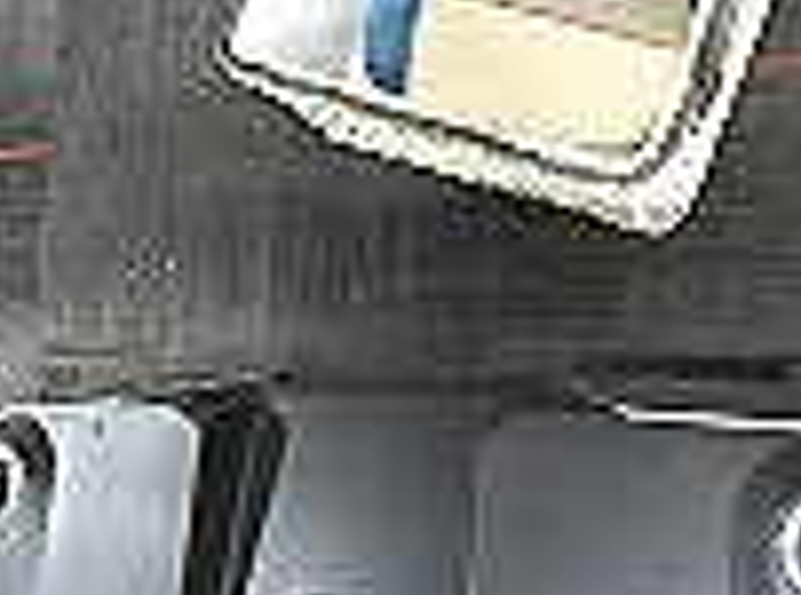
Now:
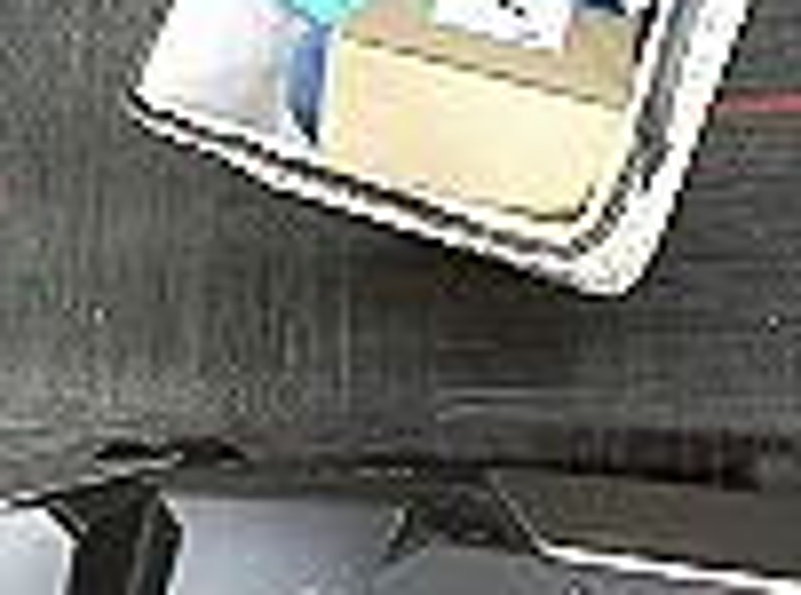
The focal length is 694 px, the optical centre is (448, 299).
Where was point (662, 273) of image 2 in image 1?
[703, 214]
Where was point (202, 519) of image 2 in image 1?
[306, 413]
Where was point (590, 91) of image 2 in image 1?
[655, 35]
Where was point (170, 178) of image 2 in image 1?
[237, 136]
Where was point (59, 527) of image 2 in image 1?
[186, 419]
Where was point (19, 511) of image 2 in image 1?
[148, 407]
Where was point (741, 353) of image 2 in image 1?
[774, 284]
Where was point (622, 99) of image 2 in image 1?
[679, 45]
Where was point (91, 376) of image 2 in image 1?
[162, 319]
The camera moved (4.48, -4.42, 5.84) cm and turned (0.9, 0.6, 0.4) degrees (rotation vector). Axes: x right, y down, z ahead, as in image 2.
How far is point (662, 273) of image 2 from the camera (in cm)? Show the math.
Same point in image 1: (703, 214)
Lens distortion: small
Without the rotation = (703, 214) rotated by (-0.9, -0.6, -0.4) degrees = (694, 224)
Disparity in y = 224 - 273 = -49 px
Pixels from centre = 224 - 299 = -75 px
Depth = (focal length * move down - pixels from centre * move ahead) / disparity = (694 * (-4.42) - (-75) * 5.84) / (-49) = (-3067.48 - (-438)) / (-49) = -2629.48 / (-49) = 53.7 cm
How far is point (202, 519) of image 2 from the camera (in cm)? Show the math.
Same point in image 1: (306, 413)
Lens distortion: small
Without the rotation = (306, 413) rotated by (-0.9, -0.6, -0.4) degrees = (299, 426)
Disparity in x = 299 - 202 = 97 px
Pixels from centre = 299 - 448 = -149 px
Depth = (focal length * move right - pixels from centre * move ahead) / disparity = (694 * 4.48 - (-149) * 5.84) / 97 = (3109.12 - (-870.16)) / 97 = 3979.28 / 97 = 41.0 cm
